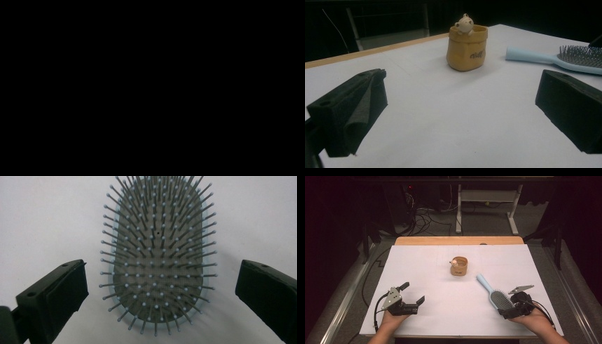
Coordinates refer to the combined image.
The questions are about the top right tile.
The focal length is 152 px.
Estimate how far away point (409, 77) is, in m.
0.284
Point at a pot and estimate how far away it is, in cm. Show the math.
Pixel: (467, 48)
Endpoints: (464, 70), (469, 17)
Size in pixels = sqrt((469 - 464)**2 + (70 - 17)**2) = 53 px
Physical size ~ 9.7 cm
Depth = focal length * physical size / size in pixels = 152 * 9.7 / 53 = 27.8 cm
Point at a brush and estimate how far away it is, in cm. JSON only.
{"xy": [550, 57], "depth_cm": 32.8}
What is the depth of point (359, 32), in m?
1.426
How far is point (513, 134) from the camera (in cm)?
18.0
